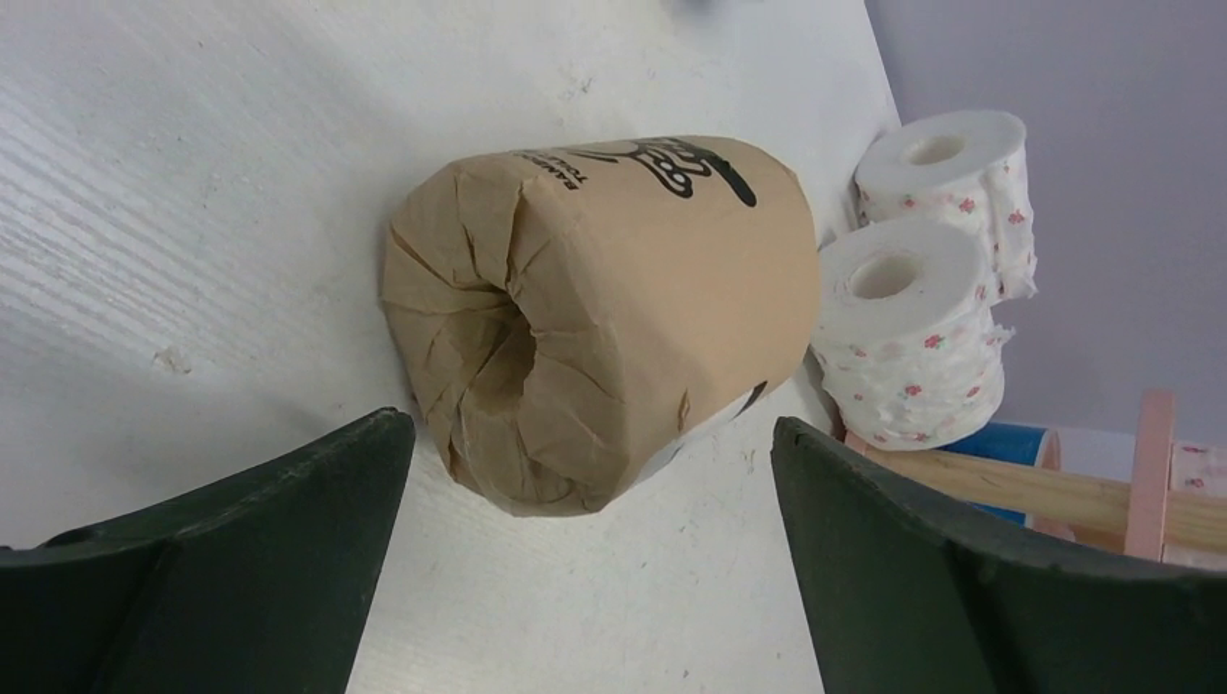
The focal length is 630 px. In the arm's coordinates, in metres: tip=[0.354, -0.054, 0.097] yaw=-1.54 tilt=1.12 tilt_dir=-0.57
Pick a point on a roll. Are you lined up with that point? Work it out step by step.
Roll: at (944, 169)
Spot straight below the gripper: (576, 424)
Error right in the picture ≈ 0.365 m
Error up in the picture ≈ 0.132 m
Picture right, in the arm's axes = (cos(yaw), sin(yaw)) = (cos(-1.54), sin(-1.54)) = (0.031, -1.000)
Picture up, in the arm's axes = (-sin(yaw), cos(yaw)) = (1.000, 0.031)
Move = error right × picture right + error up × picture up = 0.365 × (0.031, -1.000) + 0.132 × (1.000, 0.031) = (0.143, -0.361) m
Target = tip + move = (0.354, -0.054) + (0.143, -0.361) = (0.497, -0.415) m
Length of the move = √(0.143² + (-0.361)²) = 0.388 m
Lined up (within 0.02 m)? 0.388 ≥ 0.02, so no
